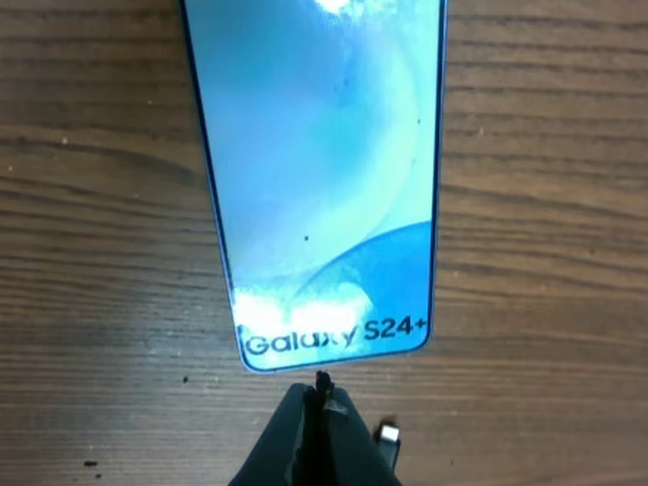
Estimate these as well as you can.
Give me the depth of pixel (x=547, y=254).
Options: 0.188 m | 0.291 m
0.188 m
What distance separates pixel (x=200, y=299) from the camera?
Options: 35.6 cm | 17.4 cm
17.4 cm
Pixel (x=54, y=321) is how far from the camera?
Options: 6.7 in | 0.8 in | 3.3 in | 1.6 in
6.7 in
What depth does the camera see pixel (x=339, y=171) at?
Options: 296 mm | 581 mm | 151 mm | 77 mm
151 mm
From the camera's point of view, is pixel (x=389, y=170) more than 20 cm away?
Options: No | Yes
No
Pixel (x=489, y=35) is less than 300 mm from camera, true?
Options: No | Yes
Yes
